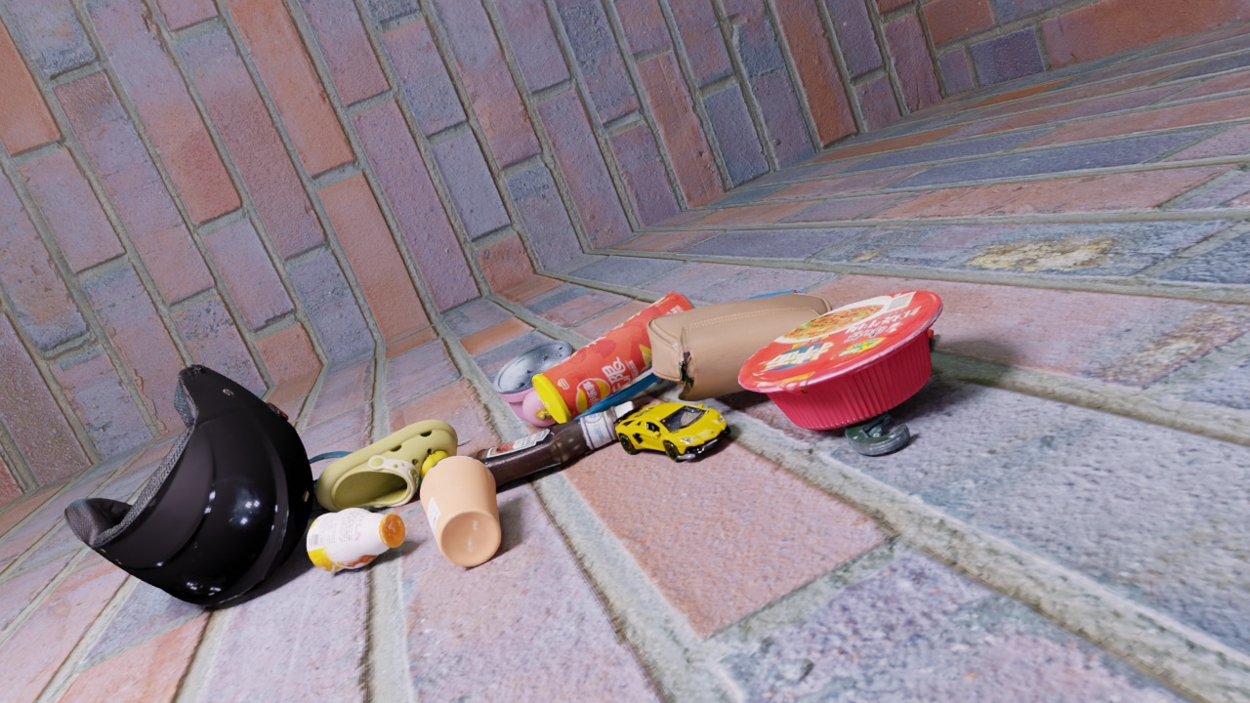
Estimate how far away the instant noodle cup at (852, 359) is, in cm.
81.6
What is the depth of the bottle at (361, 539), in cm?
94.8
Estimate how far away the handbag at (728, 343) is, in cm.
97.7
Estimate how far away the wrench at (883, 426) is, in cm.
83.9
